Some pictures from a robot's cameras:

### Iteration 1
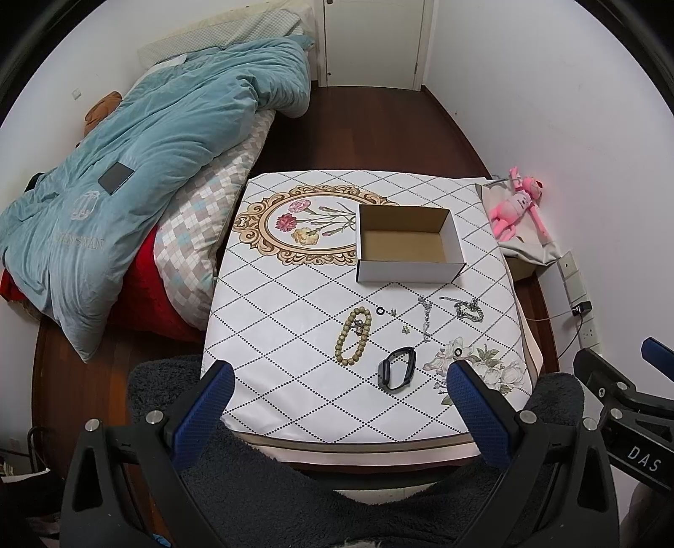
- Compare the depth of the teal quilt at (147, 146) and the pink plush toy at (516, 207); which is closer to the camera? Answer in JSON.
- {"answer": "teal quilt"}
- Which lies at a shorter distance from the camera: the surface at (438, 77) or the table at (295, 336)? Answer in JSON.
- {"answer": "table at (295, 336)"}
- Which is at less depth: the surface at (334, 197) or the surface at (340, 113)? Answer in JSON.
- {"answer": "surface at (334, 197)"}
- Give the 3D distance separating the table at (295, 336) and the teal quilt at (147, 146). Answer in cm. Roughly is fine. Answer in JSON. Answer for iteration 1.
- {"answer_cm": 55}

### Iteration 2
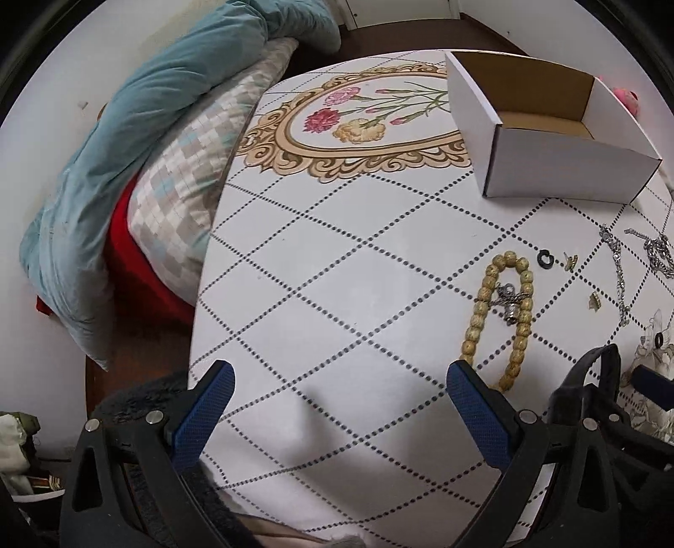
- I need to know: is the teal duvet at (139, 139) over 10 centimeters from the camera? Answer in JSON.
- {"answer": true}
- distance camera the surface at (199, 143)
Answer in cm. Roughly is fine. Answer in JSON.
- {"answer_cm": 29}
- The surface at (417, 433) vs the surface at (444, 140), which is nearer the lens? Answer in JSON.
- {"answer": "surface at (417, 433)"}
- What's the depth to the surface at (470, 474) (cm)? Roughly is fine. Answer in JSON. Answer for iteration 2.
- {"answer_cm": 12}
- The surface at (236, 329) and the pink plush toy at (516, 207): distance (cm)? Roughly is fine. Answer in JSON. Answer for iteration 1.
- {"answer_cm": 101}
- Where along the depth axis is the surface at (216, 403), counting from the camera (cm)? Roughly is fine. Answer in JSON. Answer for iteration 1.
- {"answer_cm": 9}
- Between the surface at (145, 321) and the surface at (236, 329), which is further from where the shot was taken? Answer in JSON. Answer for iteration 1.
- {"answer": "surface at (145, 321)"}
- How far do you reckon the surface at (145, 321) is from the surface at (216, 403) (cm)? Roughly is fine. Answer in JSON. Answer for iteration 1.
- {"answer_cm": 65}
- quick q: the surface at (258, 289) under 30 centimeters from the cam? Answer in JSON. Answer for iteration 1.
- {"answer": false}
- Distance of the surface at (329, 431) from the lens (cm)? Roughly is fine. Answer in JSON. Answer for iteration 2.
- {"answer_cm": 15}
